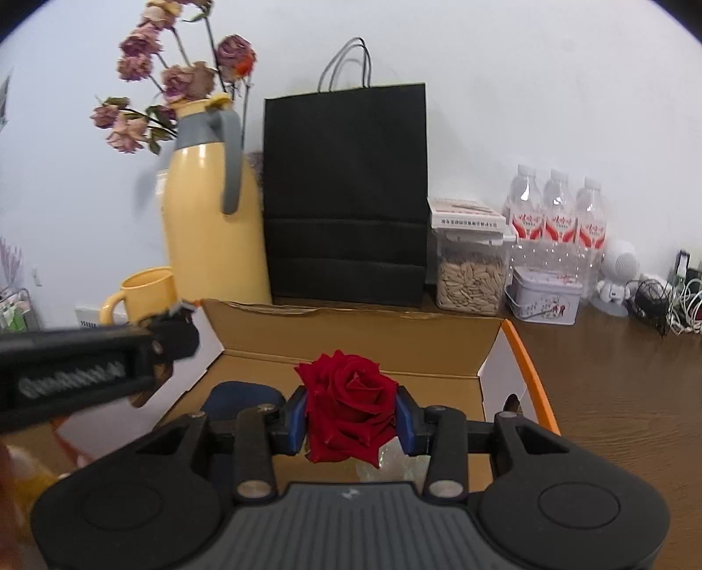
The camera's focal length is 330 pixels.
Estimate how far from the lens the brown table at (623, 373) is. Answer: ~0.299 metres
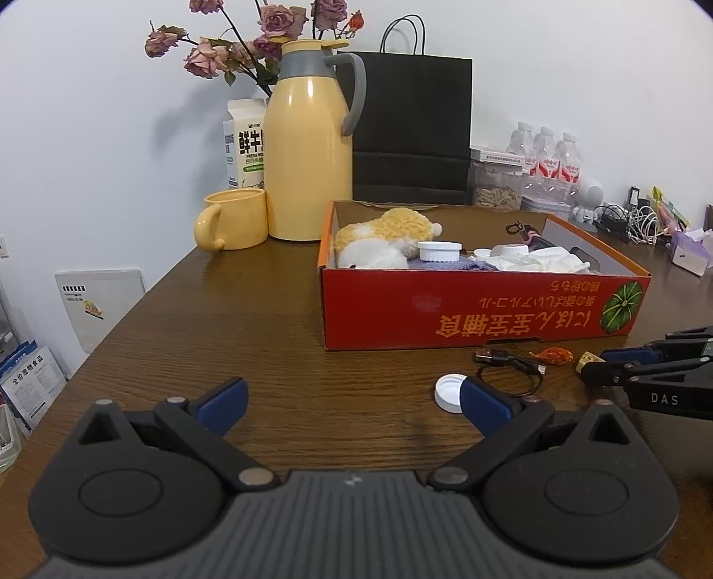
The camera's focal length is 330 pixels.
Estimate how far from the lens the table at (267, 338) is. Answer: ~0.277 metres
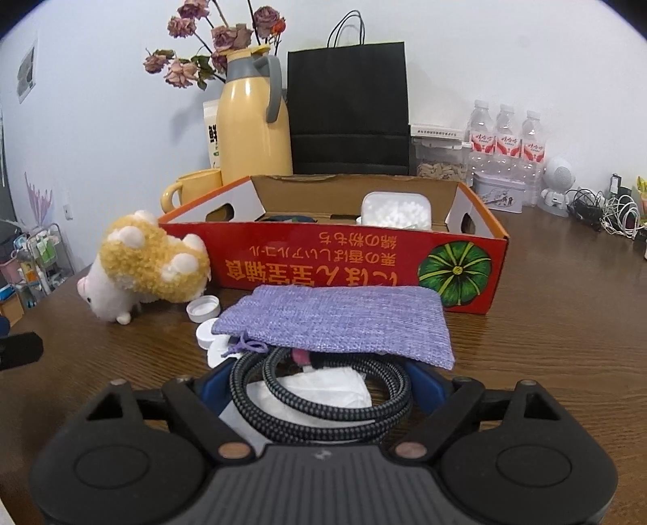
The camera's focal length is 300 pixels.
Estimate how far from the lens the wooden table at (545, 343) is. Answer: ~0.194 metres
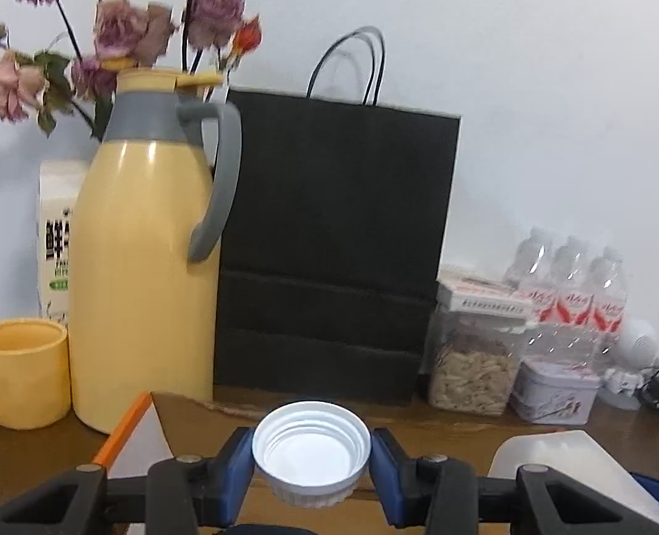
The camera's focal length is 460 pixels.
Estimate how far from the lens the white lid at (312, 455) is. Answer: ~0.138 metres
